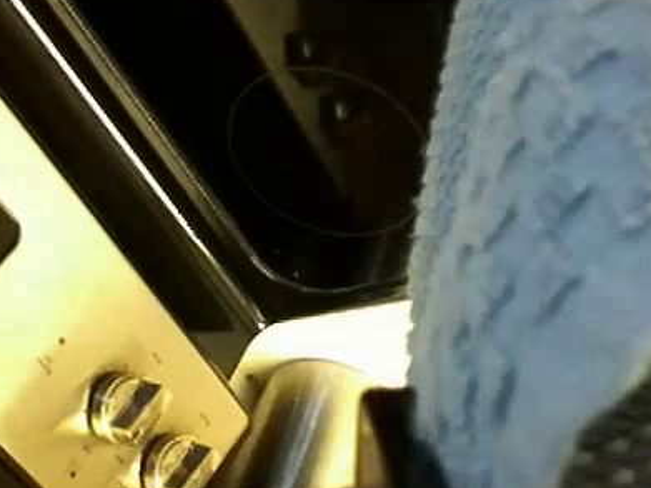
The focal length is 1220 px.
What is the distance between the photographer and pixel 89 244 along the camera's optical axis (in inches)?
31.45

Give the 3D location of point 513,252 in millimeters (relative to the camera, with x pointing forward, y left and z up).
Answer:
(135, -20, -1)

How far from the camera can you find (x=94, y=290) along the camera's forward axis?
0.804m

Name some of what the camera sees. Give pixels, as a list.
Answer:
- towel (648, 147)

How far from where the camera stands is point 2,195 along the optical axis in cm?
74.9

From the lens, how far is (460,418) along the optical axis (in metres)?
0.135

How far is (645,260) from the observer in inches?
4.93

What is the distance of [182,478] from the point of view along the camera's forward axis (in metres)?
0.868

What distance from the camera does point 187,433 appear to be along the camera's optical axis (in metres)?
0.870

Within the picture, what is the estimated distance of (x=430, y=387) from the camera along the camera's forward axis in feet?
0.468

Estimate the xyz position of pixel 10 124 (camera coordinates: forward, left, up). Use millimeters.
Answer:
(749, 194, 73)

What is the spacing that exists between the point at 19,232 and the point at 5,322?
0.188 ft
